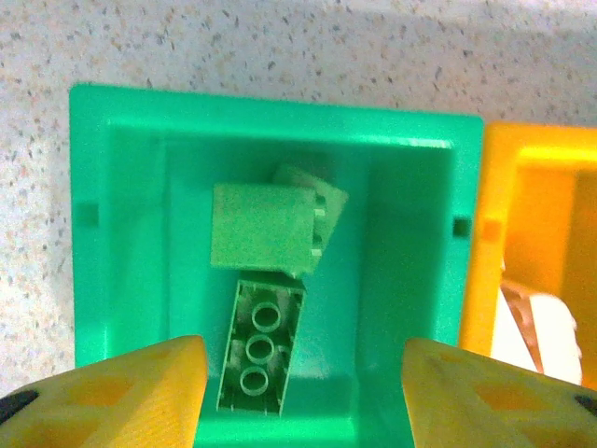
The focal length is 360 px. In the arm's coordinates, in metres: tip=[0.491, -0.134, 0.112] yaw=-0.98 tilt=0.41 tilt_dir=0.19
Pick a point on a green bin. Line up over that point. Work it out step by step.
Green bin: at (103, 233)
Going straight down, the gripper lands at: (278, 284)
Gap right in the picture ≈ -0.054 m
Gap up in the picture ≈ 0.030 m
Picture right, in the arm's axes = (cos(yaw), sin(yaw)) = (cos(-0.98), sin(-0.98)) = (0.557, -0.830)
Picture up, in the arm's axes = (-sin(yaw), cos(yaw)) = (0.830, 0.557)
Move = gap right × picture right + gap up × picture up = -0.054 × (0.557, -0.830) + 0.030 × (0.830, 0.557) = (-0.005, 0.062) m
New position = tip + move = (0.491, -0.134) + (-0.005, 0.062) = (0.486, -0.072) m
Distance to move = √((-0.005)² + 0.062²) = 0.062 m
Lined up to begin with (within 0.02 m)? 0.062 ≥ 0.02, so no
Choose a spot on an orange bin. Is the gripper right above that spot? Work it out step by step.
Orange bin: at (485, 271)
Going straight down, the gripper lands at: (278, 284)
Gap right in the picture ≈ 0.064 m
Gap up in the picture ≈ 0.015 m
Picture right, in the arm's axes = (cos(yaw), sin(yaw)) = (cos(-0.98), sin(-0.98)) = (0.557, -0.830)
Picture up, in the arm's axes = (-sin(yaw), cos(yaw)) = (0.830, 0.557)
Move = gap right × picture right + gap up × picture up = 0.064 × (0.557, -0.830) + 0.015 × (0.830, 0.557) = (0.048, -0.045) m
New position = tip + move = (0.491, -0.134) + (0.048, -0.045) = (0.539, -0.179) m
Distance to move = √(0.048² + (-0.045)²) = 0.066 m
Lined up (within 0.02 m)? 0.066 ≥ 0.02, so no
